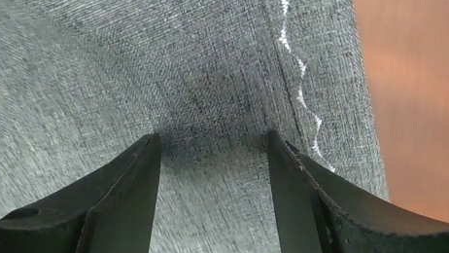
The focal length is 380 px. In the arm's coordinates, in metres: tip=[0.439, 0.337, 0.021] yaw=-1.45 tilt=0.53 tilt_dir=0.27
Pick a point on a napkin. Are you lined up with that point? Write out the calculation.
Napkin: pixel (92, 2)
Going straight down, the gripper lands at: (215, 131)
Offset right in the image ≈ -0.046 m
Offset up in the image ≈ 0.052 m
Image right, in the arm's axes = (cos(yaw), sin(yaw)) = (cos(-1.45), sin(-1.45)) = (0.121, -0.993)
Image up, in the arm's axes = (-sin(yaw), cos(yaw)) = (0.993, 0.121)
Move = offset right × image right + offset up × image up = -0.046 × (0.121, -0.993) + 0.052 × (0.993, 0.121) = (0.046, 0.052) m
New position = tip + move = (0.439, 0.337) + (0.046, 0.052) = (0.485, 0.389) m
Length of the move = √(0.046² + 0.052²) = 0.069 m
Lined up (within 0.02 m)? 0.069 ≥ 0.02, so no
